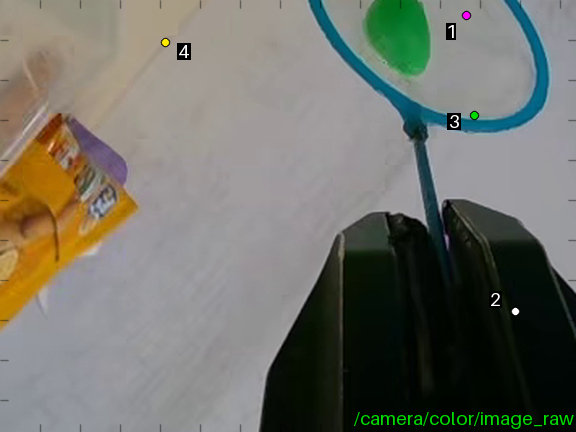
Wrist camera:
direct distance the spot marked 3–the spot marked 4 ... 19.4 in
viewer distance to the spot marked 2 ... 2.5 in
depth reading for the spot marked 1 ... 7.2 in
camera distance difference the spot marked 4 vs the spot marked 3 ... 17.4 in
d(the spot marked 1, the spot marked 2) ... 5.6 in
